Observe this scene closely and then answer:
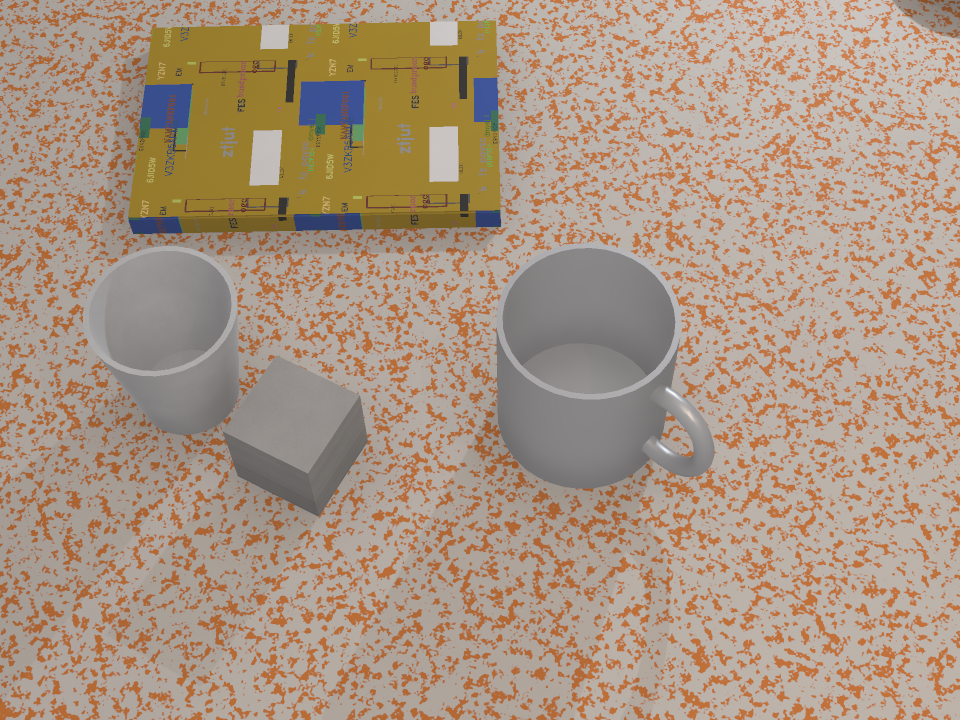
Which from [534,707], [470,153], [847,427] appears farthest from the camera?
[470,153]

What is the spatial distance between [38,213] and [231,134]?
0.119 m

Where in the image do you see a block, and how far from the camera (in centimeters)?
[296, 435], 75.6 centimeters

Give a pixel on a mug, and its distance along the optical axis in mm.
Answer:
(592,347), 831 mm

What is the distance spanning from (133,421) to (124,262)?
0.094 m

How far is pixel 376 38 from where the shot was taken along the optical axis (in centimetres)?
93.3

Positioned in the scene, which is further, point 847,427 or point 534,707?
point 847,427

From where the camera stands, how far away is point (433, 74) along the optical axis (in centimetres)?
91.7

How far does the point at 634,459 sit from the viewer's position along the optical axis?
78.2cm

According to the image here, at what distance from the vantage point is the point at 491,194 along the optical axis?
0.871 m

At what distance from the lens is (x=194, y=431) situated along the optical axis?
0.809 metres

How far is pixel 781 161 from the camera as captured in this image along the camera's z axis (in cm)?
89.8

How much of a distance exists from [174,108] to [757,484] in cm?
40.2

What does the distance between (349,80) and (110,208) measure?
0.521 ft

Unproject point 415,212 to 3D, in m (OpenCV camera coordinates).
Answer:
(-0.036, -0.083, 0.867)

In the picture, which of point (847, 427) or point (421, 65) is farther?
point (421, 65)

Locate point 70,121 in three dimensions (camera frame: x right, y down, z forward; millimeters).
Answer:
(-244, -142, 922)

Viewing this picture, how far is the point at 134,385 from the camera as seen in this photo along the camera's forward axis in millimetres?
754

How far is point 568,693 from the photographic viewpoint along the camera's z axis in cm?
73.8
